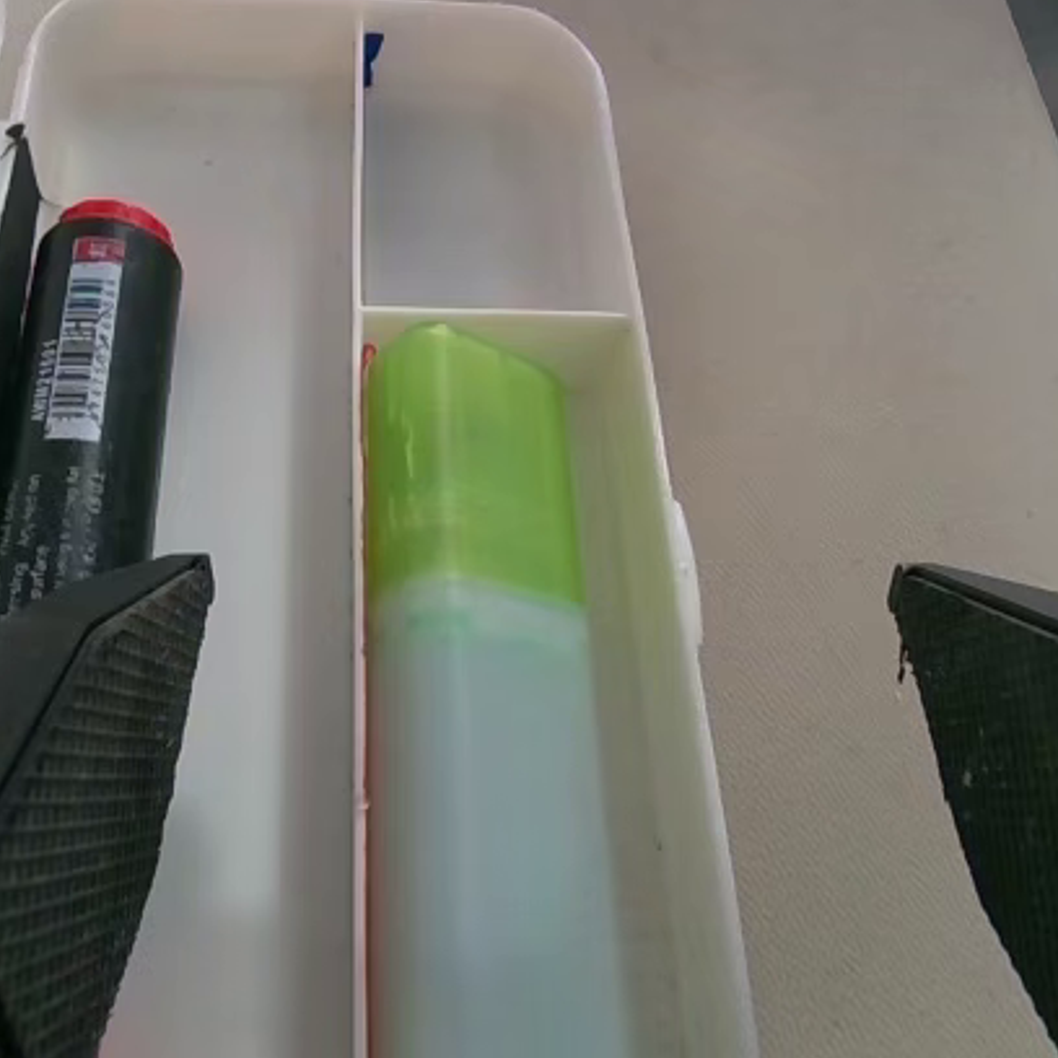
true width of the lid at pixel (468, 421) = 1.0 inches
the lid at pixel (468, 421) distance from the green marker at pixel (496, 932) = 2.4 inches
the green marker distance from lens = 4.3 inches
